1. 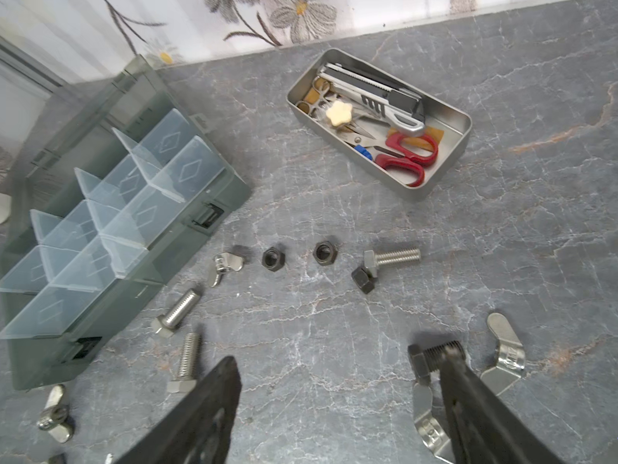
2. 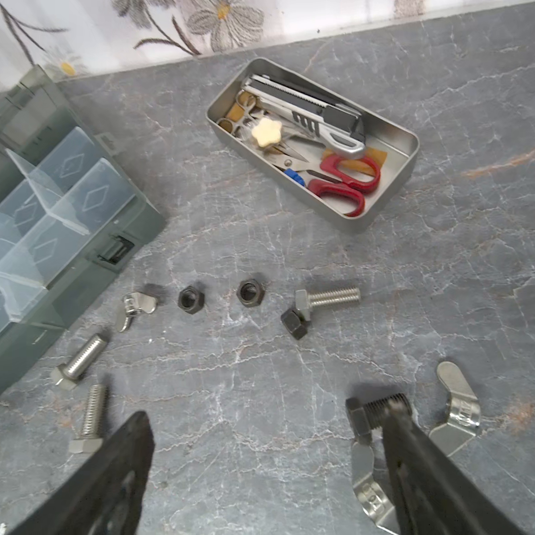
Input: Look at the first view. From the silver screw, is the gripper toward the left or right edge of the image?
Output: Right.
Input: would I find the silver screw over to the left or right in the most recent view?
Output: Left.
